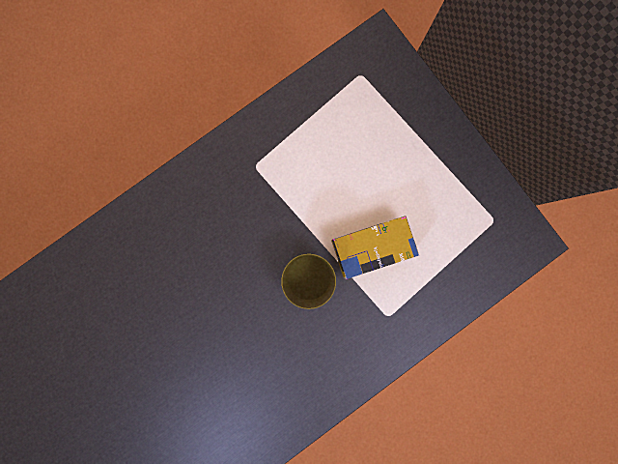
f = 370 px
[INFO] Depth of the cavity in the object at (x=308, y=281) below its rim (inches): 3.1
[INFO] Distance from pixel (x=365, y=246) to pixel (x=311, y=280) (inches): 4.5
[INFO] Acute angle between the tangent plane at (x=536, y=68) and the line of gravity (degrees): 0
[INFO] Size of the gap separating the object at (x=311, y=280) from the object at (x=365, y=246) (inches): 0.6
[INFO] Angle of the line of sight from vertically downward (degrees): 3
